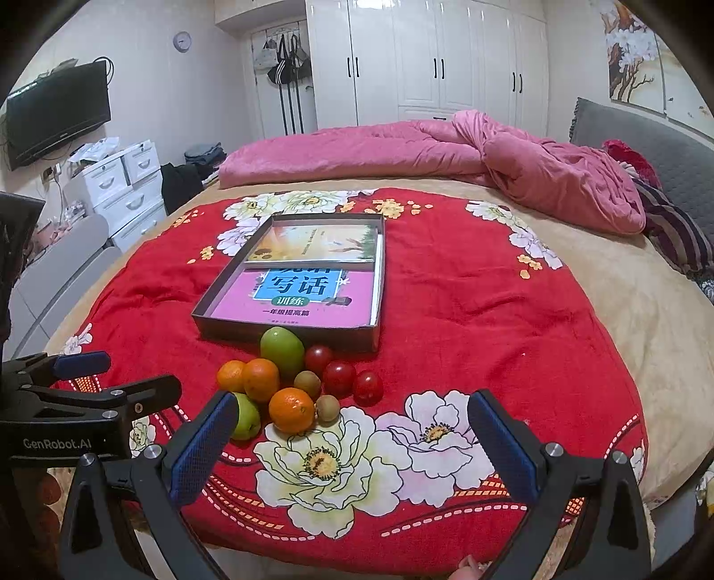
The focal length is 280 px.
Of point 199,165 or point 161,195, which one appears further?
point 199,165

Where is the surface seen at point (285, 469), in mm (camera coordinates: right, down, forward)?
(-58, 134, 200)

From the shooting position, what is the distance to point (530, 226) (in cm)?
52.0

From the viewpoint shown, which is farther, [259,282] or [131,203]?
[131,203]

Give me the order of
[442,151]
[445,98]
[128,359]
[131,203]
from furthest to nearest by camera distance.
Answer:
[445,98], [131,203], [442,151], [128,359]

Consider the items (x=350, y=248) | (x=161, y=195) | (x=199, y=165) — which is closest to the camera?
(x=350, y=248)

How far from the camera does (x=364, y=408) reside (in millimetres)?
239

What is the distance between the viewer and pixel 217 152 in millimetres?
1826

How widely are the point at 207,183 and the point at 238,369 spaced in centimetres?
186.3

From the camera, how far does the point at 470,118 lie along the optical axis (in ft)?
2.511

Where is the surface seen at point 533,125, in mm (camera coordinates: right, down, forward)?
(1866, -1941, 1876)

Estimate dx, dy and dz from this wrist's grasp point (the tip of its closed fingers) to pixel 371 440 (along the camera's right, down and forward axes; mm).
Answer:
(14, 71, 83)

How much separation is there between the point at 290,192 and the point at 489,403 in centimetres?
69.1

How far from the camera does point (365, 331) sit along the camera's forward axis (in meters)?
0.271

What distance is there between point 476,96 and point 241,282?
285.7 cm

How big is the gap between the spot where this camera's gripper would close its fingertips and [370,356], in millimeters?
156

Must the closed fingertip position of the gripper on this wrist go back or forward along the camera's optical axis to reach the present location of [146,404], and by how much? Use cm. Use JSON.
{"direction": "back", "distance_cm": 2.9}

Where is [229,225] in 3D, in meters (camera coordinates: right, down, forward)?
(-0.276, -0.191, 0.543)

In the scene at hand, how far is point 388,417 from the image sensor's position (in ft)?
0.739

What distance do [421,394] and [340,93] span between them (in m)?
2.853

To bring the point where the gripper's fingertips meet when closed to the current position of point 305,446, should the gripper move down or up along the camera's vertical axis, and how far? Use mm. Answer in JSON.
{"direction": "down", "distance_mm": 80}

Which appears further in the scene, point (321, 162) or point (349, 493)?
point (321, 162)

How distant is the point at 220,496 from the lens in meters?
0.185

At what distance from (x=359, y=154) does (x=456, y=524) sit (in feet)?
2.985

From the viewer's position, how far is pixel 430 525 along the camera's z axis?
160 mm

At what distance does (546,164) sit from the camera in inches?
19.29

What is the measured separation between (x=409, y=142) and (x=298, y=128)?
282.9 cm
